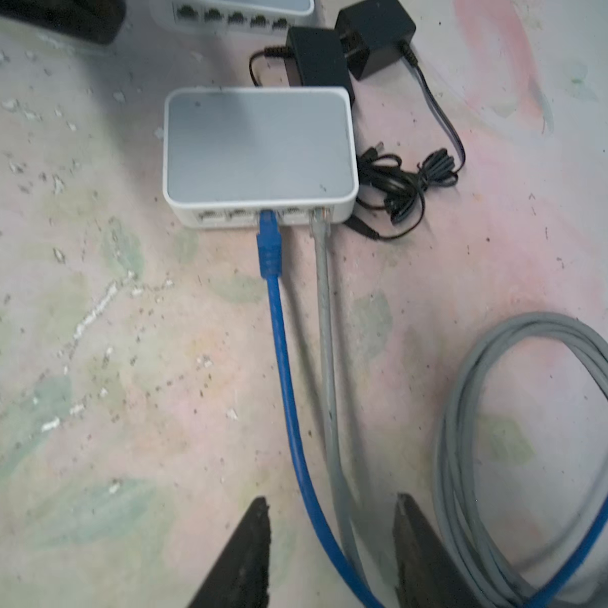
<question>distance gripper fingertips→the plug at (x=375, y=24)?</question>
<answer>28.4 centimetres away.</answer>
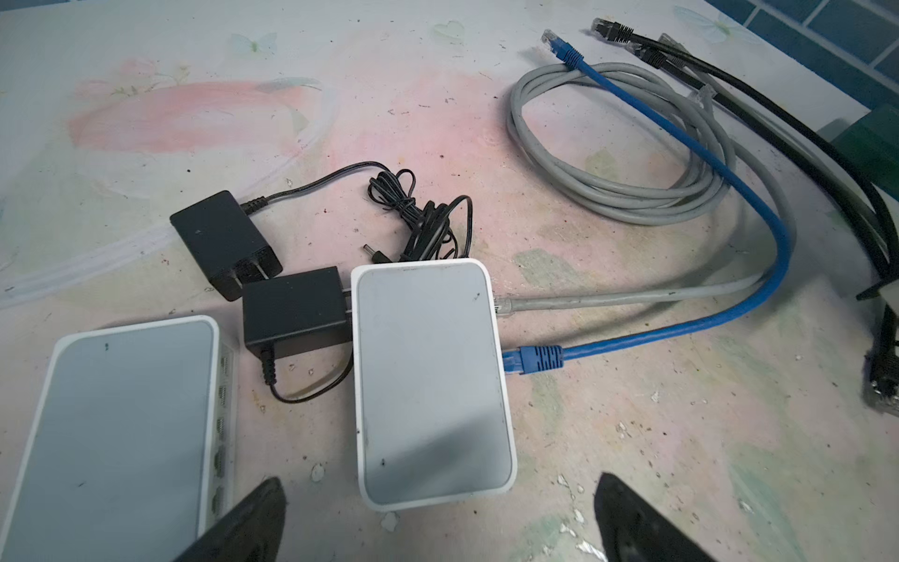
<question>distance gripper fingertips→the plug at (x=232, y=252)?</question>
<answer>15.8 centimetres away.</answer>
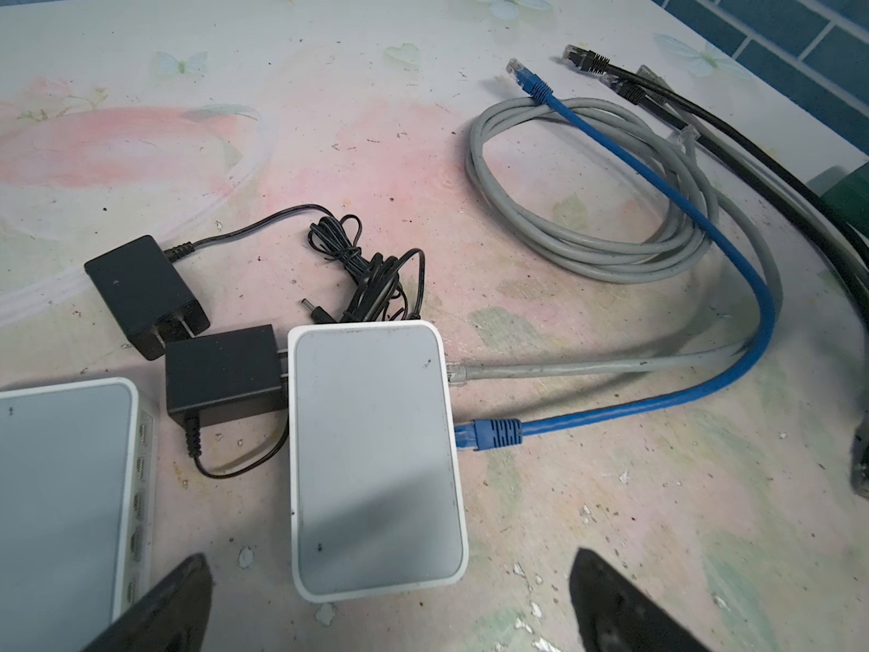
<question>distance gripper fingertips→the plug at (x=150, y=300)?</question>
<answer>16.3 centimetres away.</answer>
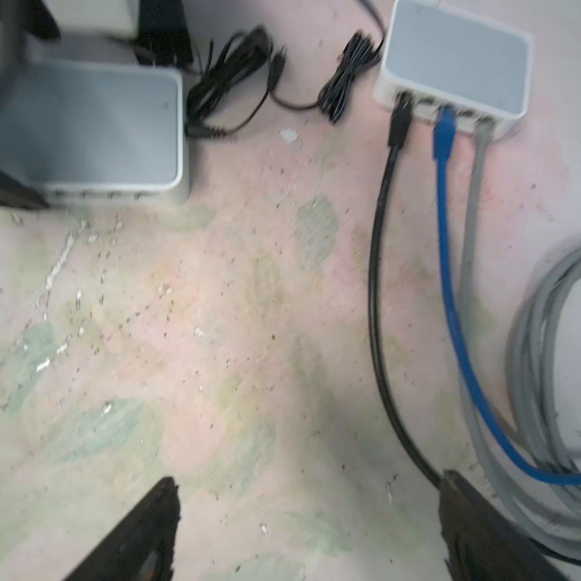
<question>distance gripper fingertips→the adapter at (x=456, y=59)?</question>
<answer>27.1 centimetres away.</answer>
